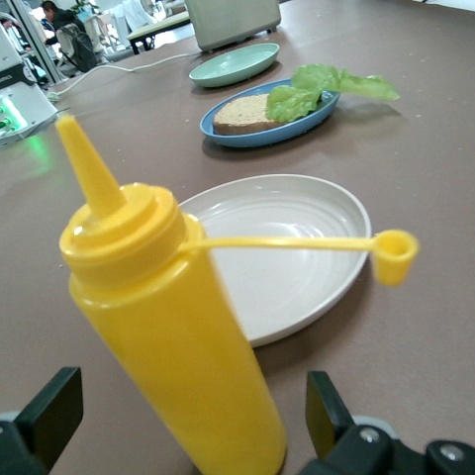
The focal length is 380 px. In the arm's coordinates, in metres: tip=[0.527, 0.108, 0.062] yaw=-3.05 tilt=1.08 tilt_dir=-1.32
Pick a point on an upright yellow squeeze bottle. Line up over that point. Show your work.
Upright yellow squeeze bottle: pixel (171, 327)
Going straight down, the gripper lands at: (197, 378)
Gap right in the picture ≈ 0.013 m, ignoring height (the point only appears left of the landing spot because of the viewpoint)
Gap up in the picture ≈ -0.022 m, ignoring height (the point only appears above the landing spot because of the viewpoint)
Picture right, in the arm's axes = (cos(yaw), sin(yaw)) = (cos(-3.05), sin(-3.05)) = (-0.996, -0.091)
Picture up, in the arm's axes = (-sin(yaw), cos(yaw)) = (0.091, -0.996)
Move = gap right × picture right + gap up × picture up = 0.013 × (-0.996, -0.091) + (-0.022) × (0.091, -0.996) = (-0.015, 0.021) m
New position = tip + move = (0.527, 0.108) + (-0.015, 0.021) = (0.512, 0.129) m
Length of the move = √((-0.015)² + 0.021²) = 0.026 m
Lined up before moving (within 0.02 m)? 0.026 ≥ 0.02, so no
